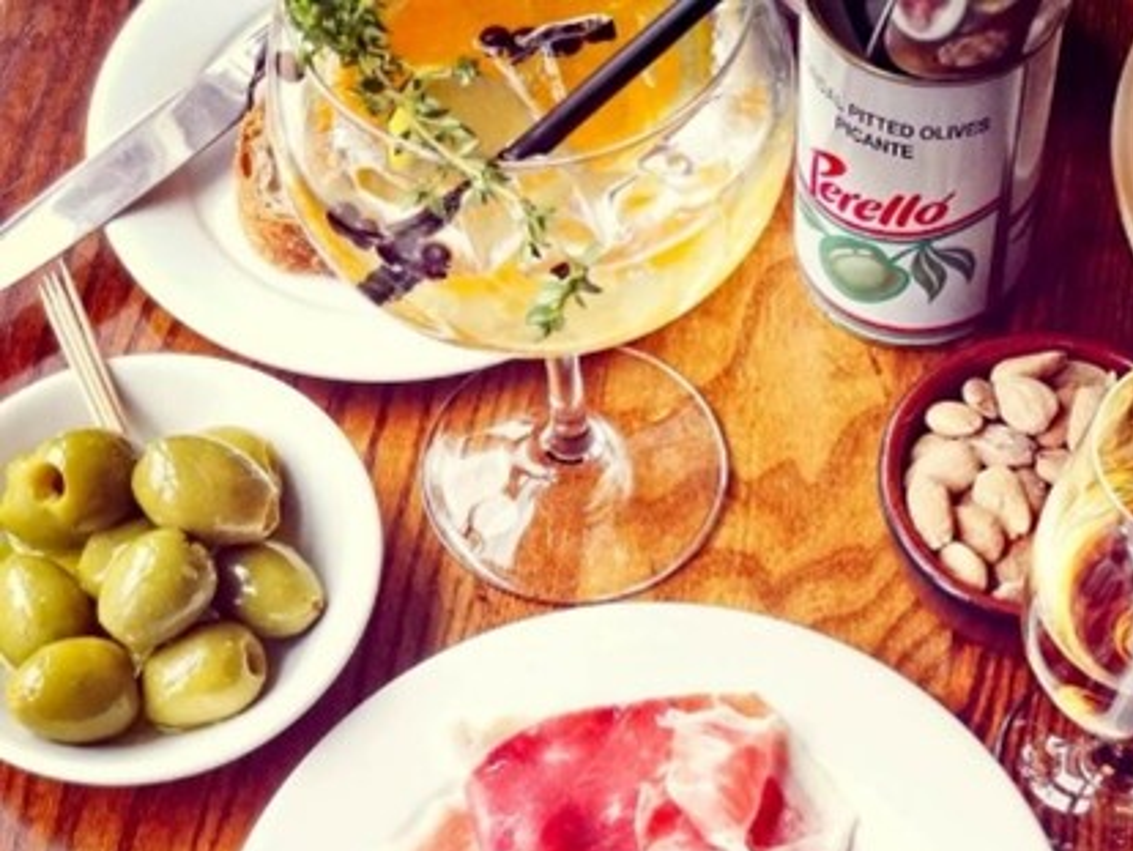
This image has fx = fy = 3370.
Is the cured ham slice at 649,811 less than 400 millimeters away from where the picture was taken? True or false? Answer: False.
Let me know the depth of pixel 264,373. Answer: 897 millimeters.
depth from camera for the small plate of almonds at 986,466 Answer: 882 millimeters.
